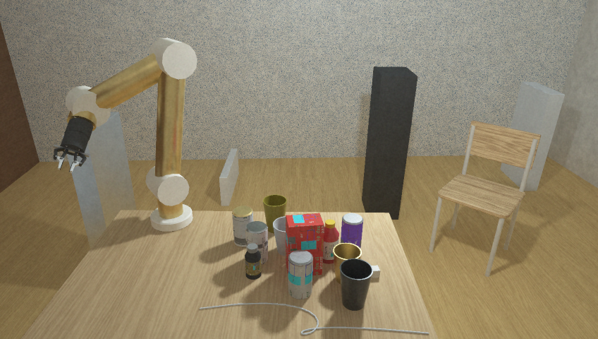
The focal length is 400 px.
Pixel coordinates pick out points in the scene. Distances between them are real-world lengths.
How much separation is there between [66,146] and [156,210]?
37.7cm

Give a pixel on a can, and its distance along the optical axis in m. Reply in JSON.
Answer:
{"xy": [352, 229], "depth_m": 1.236}

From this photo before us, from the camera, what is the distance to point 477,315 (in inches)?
89.33

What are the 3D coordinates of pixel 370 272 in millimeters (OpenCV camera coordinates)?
(187, 268, 1055)

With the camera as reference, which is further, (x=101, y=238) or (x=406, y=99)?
(x=406, y=99)

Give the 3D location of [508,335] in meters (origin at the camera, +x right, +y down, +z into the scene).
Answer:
(1.108, 0.877, 2.144)

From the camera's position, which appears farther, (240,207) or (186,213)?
(186,213)

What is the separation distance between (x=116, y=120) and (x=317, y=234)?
64.85 inches

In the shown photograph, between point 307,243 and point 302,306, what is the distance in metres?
0.170

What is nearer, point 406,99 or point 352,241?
point 352,241

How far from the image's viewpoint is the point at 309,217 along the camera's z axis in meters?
1.155

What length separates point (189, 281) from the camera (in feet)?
3.816

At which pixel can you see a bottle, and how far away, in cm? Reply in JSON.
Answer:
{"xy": [252, 262], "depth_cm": 114.8}

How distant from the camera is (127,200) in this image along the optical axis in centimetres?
245.3

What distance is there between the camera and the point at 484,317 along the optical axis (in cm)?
225.5

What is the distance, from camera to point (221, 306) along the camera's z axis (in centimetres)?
107.2

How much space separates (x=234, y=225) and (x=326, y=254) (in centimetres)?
30.6

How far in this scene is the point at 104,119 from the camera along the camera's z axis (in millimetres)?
1283

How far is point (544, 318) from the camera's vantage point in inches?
88.83
